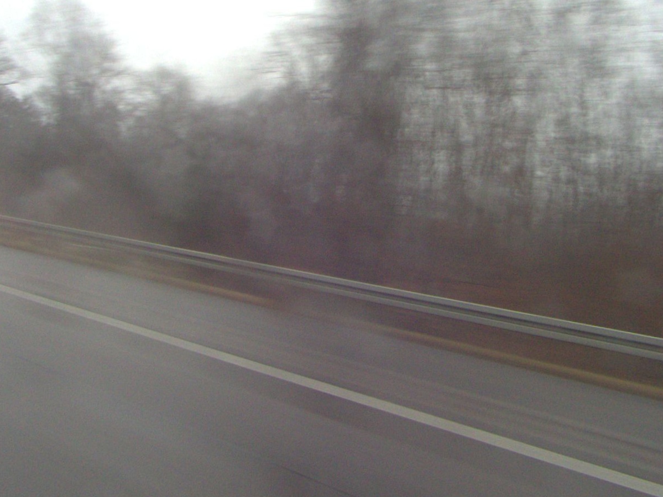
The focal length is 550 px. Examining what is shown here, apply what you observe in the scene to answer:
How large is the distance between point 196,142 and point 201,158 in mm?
958

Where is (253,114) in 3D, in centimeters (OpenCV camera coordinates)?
(-384, -635, 2644)

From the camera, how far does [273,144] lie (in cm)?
2688

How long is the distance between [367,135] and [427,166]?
4.10 m

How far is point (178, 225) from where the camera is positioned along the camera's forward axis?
2795 centimetres

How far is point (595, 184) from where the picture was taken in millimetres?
28975

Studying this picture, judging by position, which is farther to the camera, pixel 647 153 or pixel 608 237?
pixel 647 153

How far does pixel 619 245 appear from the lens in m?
18.9

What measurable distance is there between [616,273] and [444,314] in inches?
467

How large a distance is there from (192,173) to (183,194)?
4.03ft

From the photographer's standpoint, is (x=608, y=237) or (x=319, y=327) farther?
(x=608, y=237)

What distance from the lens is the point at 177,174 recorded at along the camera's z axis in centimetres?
2794

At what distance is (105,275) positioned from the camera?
40.3 feet

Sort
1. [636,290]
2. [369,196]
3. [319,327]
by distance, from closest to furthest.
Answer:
[319,327] < [636,290] < [369,196]

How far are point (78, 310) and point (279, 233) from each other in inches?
789

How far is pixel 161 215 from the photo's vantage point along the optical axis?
92.4 ft

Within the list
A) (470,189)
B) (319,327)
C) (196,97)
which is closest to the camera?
(319,327)

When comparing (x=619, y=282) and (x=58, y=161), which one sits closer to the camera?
(x=619, y=282)

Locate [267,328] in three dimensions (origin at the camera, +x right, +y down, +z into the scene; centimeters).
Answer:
(-99, 118, 838)

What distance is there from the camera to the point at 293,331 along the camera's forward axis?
28.3 feet

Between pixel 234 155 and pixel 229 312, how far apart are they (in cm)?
1759

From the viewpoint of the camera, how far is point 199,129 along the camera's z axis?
79.5 ft

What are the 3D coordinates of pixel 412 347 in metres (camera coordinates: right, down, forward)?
(1.25, 1.48, 8.63)
